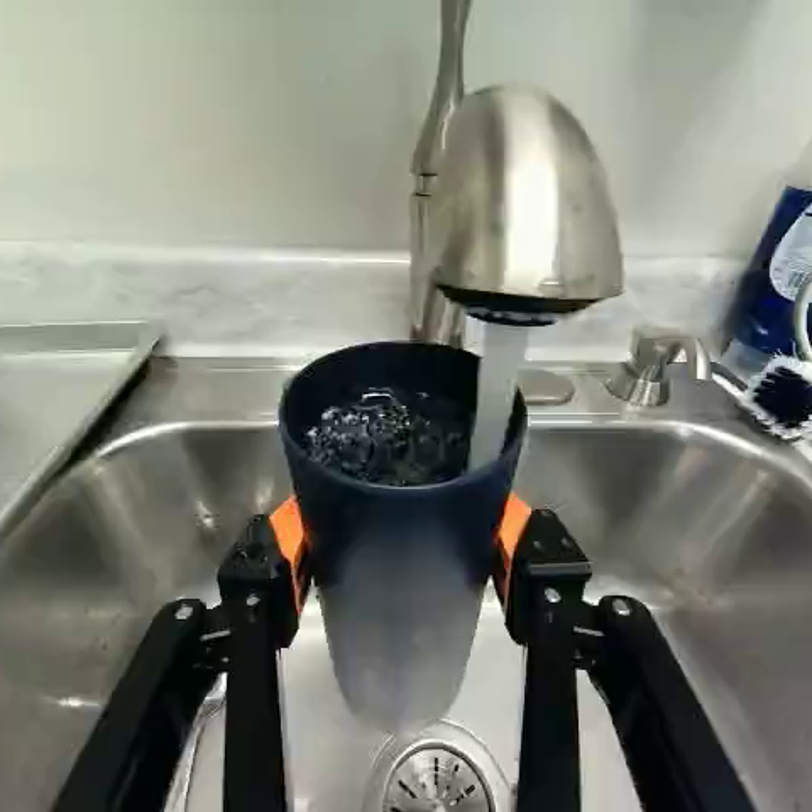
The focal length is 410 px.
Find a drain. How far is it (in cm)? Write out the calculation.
Pixel: (437, 784)
Endpoints: (374, 766), (496, 766)
Size in the image = 496 - 374 = 122 px
True size ~ 9.8 cm
Distance = focal length * true size / size in the image = 410 * 9.8 / 122 = 32.9 cm
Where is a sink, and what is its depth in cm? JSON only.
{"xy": [687, 482], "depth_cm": 35.3}
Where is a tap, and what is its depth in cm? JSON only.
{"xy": [526, 203], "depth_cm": 9.7}
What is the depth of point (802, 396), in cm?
30.8
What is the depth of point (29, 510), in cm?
23.6
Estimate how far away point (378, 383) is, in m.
0.150
